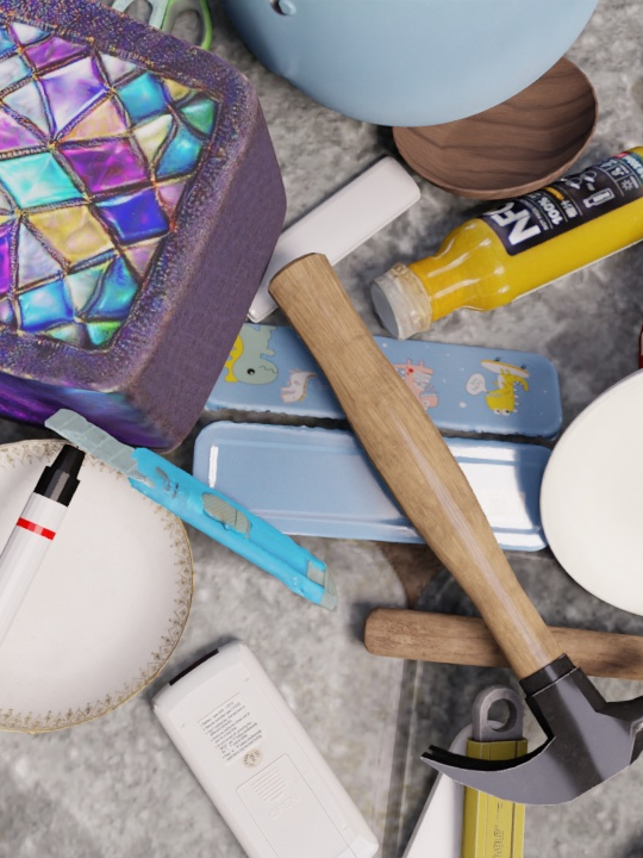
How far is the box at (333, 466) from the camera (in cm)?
61.2
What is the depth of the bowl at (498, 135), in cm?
64.7
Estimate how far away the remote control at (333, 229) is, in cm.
64.2
